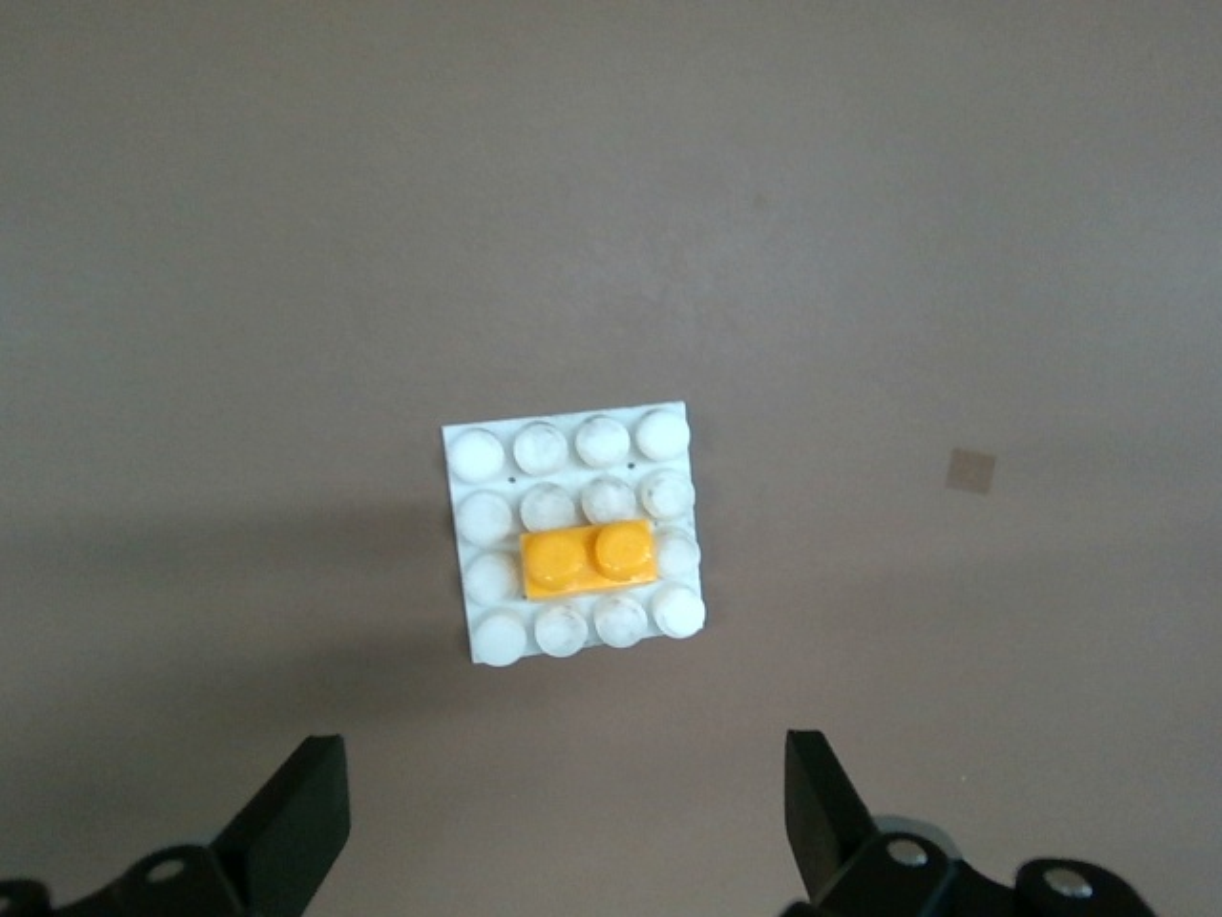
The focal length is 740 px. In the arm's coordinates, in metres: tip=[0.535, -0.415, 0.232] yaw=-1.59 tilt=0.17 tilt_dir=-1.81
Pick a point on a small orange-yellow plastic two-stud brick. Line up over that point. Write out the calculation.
Small orange-yellow plastic two-stud brick: pixel (583, 558)
Going straight down, the gripper lands at: (530, 558)
Gap right in the image ≈ 0.024 m
Gap up in the image ≈ -0.002 m
Image right, in the arm's axes = (cos(yaw), sin(yaw)) = (cos(-1.59), sin(-1.59)) = (-0.019, -1.000)
Image up, in the arm's axes = (-sin(yaw), cos(yaw)) = (1.000, -0.019)
Move = gap right × image right + gap up × image up = 0.024 × (-0.019, -1.000) + (-0.002) × (1.000, -0.019) = (-0.002, -0.024) m
New position = tip + move = (0.535, -0.415) + (-0.002, -0.024) = (0.533, -0.439) m
Distance to move = √((-0.002)² + (-0.024)²) = 0.024 m
Lined up before the move (within 0.02 m)? 0.024 ≥ 0.02, so no
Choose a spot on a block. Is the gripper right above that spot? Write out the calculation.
Block: pixel (579, 478)
Going straight down, the gripper lands at: (530, 558)
Gap right in the image ≈ 0.029 m
Gap up in the image ≈ 0.028 m
Image right, in the arm's axes = (cos(yaw), sin(yaw)) = (cos(-1.59), sin(-1.59)) = (-0.019, -1.000)
Image up, in the arm's axes = (-sin(yaw), cos(yaw)) = (1.000, -0.019)
Move = gap right × image right + gap up × image up = 0.029 × (-0.019, -1.000) + 0.028 × (1.000, -0.019) = (0.027, -0.030) m
New position = tip + move = (0.535, -0.415) + (0.027, -0.030) = (0.562, -0.445) m
Distance to move = √(0.027² + (-0.030)²) = 0.040 m
Lined up (within 0.02 m)? 0.040 ≥ 0.02, so no
